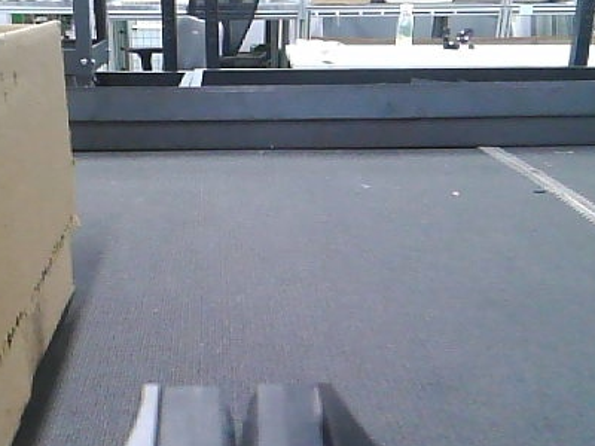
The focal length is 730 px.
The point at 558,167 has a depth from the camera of 93 centimetres.
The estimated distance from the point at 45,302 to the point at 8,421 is 10 centimetres.
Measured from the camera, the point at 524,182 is 86 centimetres away.
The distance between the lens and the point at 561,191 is 84 centimetres.
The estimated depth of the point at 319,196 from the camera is 80 centimetres.
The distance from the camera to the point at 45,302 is 44 centimetres.
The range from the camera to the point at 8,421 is 36 centimetres.
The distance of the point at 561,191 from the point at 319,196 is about 27 centimetres.
